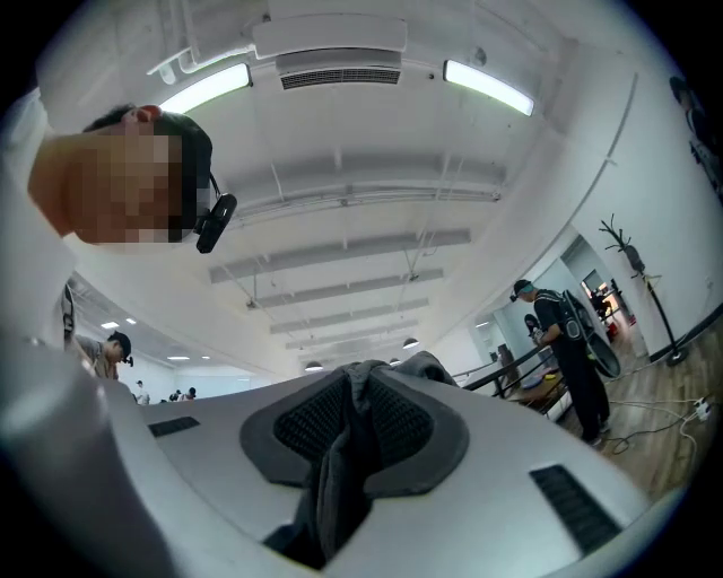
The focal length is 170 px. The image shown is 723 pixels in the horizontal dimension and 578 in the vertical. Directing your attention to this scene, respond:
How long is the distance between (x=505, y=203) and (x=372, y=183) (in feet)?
8.798

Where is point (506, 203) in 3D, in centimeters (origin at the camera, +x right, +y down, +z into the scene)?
(284.4, -155.9, 242.3)

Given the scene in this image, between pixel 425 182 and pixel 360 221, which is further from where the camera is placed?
pixel 360 221

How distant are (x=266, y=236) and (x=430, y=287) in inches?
190.53

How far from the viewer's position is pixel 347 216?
2639 mm

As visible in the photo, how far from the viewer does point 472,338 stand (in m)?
4.184

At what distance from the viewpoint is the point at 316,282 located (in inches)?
158.55

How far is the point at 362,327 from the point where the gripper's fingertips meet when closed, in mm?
6655

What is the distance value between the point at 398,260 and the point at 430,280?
164.3 centimetres

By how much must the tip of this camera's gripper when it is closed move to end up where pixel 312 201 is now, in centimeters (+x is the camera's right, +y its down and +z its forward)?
(-56.2, -114.2, 192.4)

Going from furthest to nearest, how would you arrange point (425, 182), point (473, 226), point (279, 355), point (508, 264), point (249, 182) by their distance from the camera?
point (279, 355), point (473, 226), point (508, 264), point (425, 182), point (249, 182)

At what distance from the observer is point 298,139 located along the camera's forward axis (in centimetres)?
150.5

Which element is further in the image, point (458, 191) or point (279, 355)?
point (279, 355)

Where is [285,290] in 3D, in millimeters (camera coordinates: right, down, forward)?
(-1763, 120, 4033)

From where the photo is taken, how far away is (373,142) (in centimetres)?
170.4

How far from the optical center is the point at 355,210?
8.443 feet

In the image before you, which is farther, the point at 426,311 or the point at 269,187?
the point at 426,311

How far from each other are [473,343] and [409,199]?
4273 mm

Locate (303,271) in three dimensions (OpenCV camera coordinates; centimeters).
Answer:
(-114.9, -31.0, 357.7)

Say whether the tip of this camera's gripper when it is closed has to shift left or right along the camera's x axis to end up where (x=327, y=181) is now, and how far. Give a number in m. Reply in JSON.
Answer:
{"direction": "left", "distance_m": 0.364}

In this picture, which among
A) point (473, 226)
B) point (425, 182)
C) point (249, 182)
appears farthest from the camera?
point (473, 226)

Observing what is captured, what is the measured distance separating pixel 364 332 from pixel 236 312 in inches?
182.29

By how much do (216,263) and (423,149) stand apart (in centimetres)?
393.5

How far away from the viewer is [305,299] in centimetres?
430.9

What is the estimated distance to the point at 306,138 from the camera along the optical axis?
1517 millimetres

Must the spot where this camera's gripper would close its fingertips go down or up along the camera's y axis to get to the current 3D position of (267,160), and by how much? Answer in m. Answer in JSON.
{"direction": "up", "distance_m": 1.535}

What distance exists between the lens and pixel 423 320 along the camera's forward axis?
6.828 m
